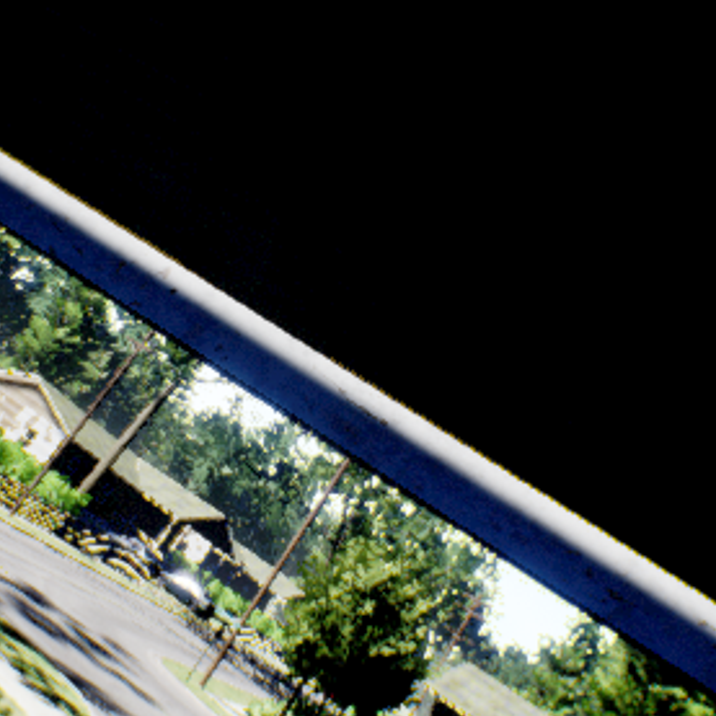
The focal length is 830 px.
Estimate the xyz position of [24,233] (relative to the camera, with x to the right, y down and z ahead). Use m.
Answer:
(-1.61, -0.59, 3.79)

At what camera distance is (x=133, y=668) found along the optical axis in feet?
72.1

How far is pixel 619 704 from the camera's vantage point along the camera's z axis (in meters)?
47.1

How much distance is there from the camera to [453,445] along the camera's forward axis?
3599 mm

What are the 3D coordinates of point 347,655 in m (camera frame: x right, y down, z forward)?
(-0.52, 9.74, 27.93)

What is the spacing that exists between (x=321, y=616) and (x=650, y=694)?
27087mm

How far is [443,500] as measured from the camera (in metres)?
3.52

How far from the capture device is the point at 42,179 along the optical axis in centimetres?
388

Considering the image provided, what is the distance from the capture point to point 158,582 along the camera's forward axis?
56154mm

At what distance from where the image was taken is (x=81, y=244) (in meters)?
3.79

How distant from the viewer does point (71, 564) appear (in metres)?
33.5

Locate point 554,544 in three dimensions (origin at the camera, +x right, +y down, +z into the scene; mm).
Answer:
(771, 746, 3499)

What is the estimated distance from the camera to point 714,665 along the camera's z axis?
3.40 meters
